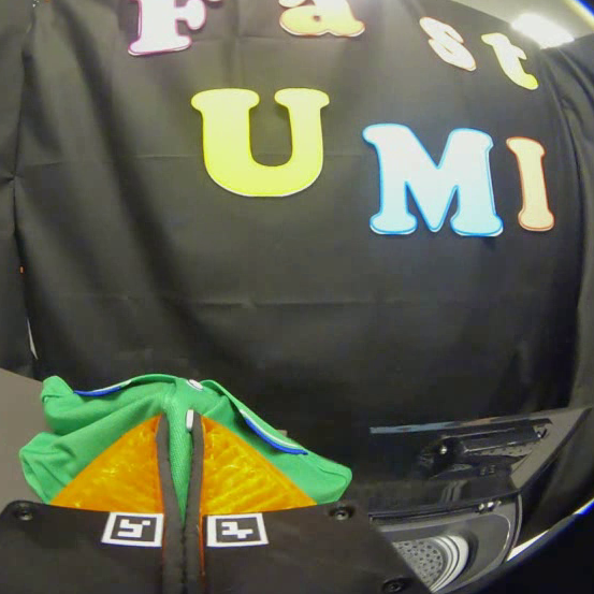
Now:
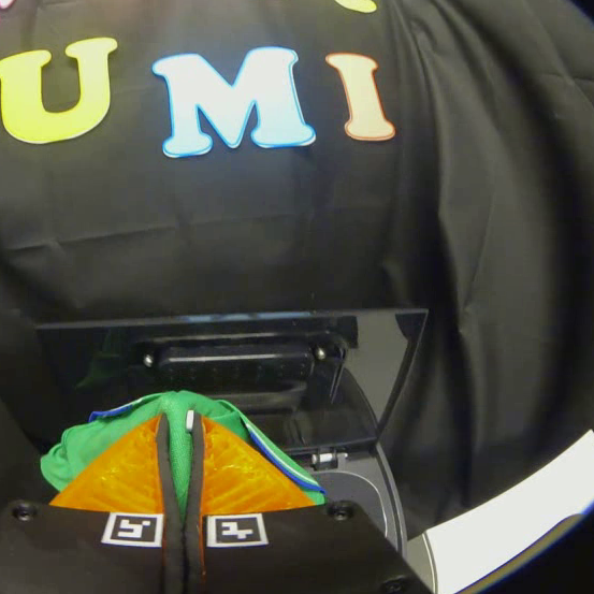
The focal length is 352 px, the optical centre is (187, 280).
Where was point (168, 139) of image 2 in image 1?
[376, 213]
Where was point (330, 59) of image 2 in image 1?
[510, 143]
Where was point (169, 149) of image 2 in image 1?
[376, 225]
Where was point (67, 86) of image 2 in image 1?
[275, 137]
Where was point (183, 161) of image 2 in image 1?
[387, 239]
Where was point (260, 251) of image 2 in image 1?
[438, 331]
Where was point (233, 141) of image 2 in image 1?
[435, 225]
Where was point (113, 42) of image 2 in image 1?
[325, 97]
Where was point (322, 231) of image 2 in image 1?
[488, 316]
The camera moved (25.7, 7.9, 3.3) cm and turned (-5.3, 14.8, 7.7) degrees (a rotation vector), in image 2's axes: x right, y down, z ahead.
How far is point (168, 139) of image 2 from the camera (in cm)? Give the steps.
Same point in image 1: (376, 213)
Lens distortion: too large to triangulate
Depth ≈ 74.6 cm
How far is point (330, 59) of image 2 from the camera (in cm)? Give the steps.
Same point in image 1: (510, 143)
Lens distortion: too large to triangulate
Depth ≈ 65.4 cm
